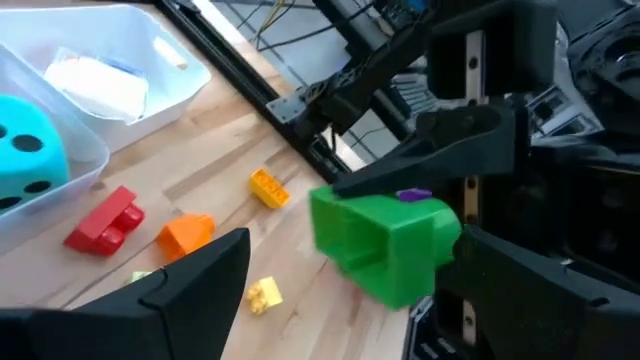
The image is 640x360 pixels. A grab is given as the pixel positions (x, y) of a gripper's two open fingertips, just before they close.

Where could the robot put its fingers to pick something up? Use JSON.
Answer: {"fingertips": [[249, 276], [266, 323]]}

